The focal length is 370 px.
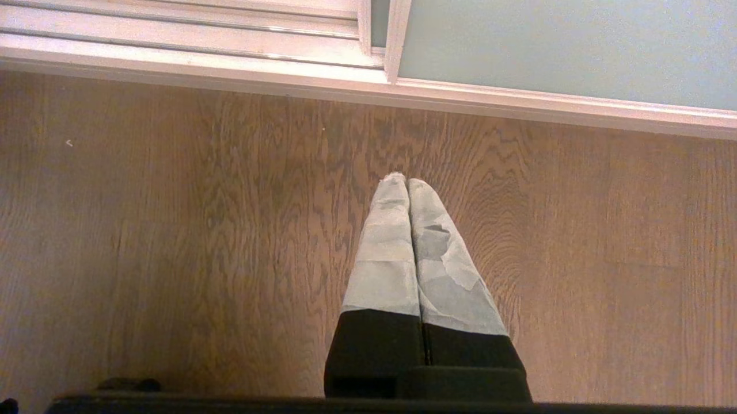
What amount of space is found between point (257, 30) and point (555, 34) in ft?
1.314

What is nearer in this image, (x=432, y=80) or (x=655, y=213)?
(x=432, y=80)

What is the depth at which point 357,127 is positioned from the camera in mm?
615

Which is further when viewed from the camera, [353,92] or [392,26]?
[353,92]

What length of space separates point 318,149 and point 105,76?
14.43 inches

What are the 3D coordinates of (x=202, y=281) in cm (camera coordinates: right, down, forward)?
(-27.5, 12.0, 60.1)

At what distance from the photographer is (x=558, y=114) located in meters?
0.599

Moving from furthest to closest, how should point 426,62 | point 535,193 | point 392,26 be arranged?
point 535,193 → point 426,62 → point 392,26

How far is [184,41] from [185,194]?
0.770 ft

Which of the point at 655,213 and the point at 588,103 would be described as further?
the point at 655,213

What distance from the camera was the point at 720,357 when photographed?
0.633m

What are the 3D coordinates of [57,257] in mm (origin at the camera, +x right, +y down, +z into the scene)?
(-510, 80, 593)

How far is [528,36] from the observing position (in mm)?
385

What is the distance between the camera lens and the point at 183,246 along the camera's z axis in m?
0.602

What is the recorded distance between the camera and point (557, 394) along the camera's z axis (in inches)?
24.16

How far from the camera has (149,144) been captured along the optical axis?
0.604 meters

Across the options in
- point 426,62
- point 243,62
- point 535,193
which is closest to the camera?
point 426,62

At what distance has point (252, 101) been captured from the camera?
2.004 ft

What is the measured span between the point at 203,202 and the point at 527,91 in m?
0.531

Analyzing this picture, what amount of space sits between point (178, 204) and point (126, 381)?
0.948 ft

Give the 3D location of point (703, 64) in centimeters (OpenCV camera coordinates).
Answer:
(37.6, -16.3, 41.0)

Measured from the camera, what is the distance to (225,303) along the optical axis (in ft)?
1.974

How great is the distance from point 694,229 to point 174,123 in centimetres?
90.7
